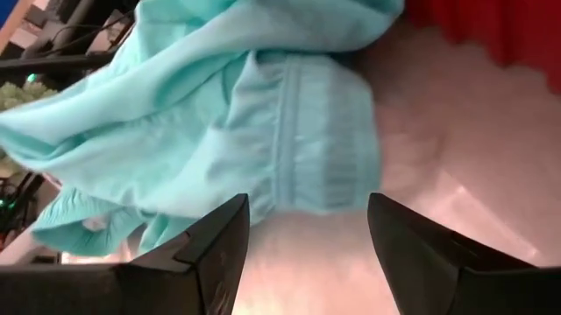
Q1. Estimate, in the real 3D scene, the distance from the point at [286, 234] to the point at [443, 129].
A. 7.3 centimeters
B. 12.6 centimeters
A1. B

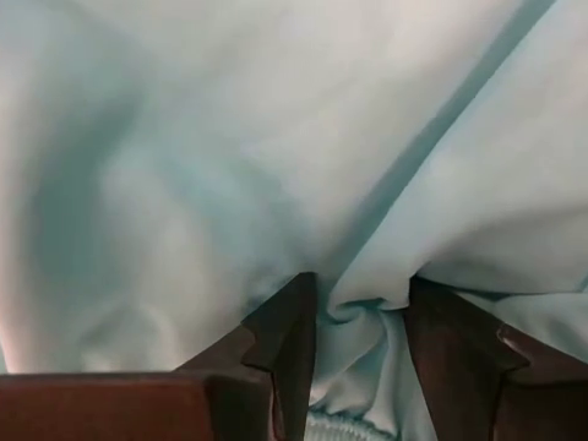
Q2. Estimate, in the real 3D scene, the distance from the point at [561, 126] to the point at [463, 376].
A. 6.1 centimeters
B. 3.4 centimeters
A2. A

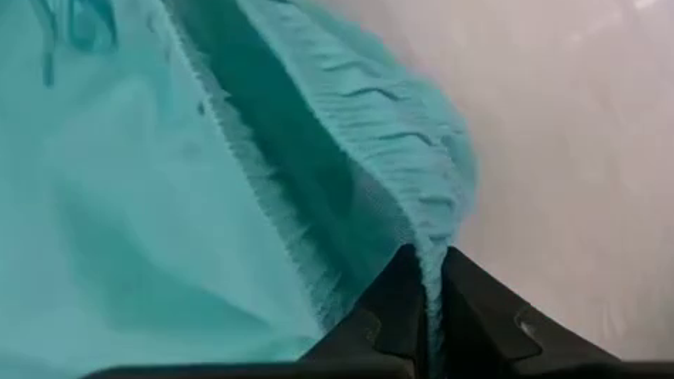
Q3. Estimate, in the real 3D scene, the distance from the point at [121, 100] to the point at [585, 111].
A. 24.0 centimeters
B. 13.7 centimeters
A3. A

